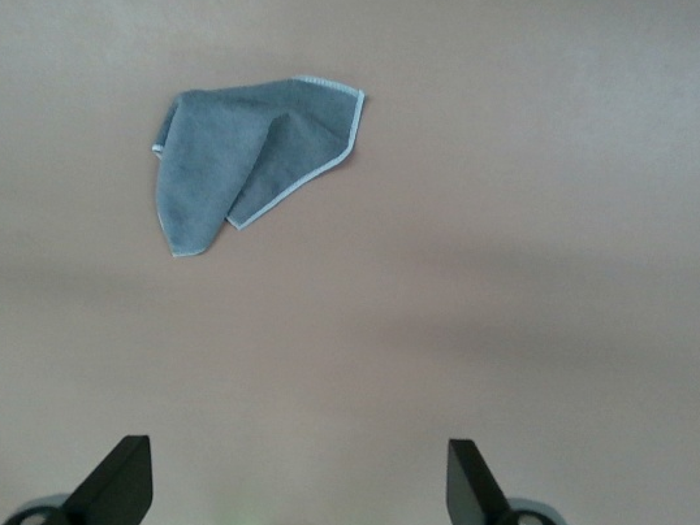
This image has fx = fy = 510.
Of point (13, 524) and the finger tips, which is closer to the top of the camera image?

the finger tips

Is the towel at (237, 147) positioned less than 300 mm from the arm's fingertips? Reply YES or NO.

NO

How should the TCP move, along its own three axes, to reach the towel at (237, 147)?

86 mm to the left, 138 mm up and 360 mm forward

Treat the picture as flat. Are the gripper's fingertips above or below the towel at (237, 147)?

below

